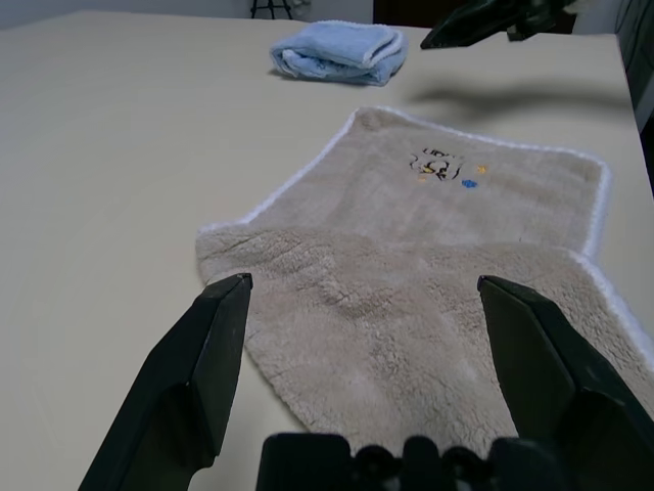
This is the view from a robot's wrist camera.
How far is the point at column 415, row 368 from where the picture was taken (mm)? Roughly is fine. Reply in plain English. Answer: Its depth is about 203 mm.
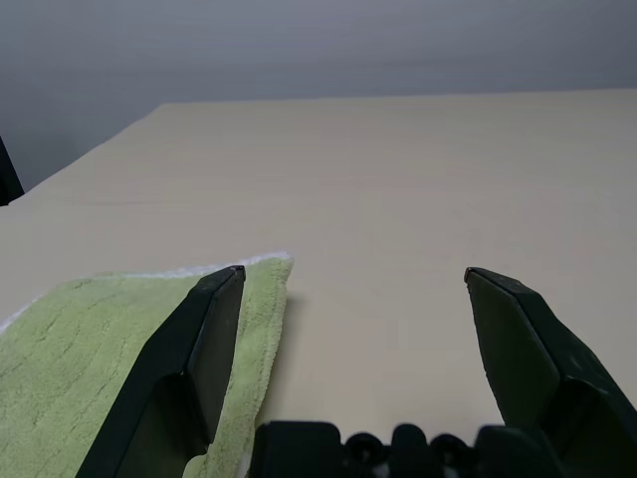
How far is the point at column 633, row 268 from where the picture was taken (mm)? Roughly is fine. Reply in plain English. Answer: Its depth is about 300 mm.
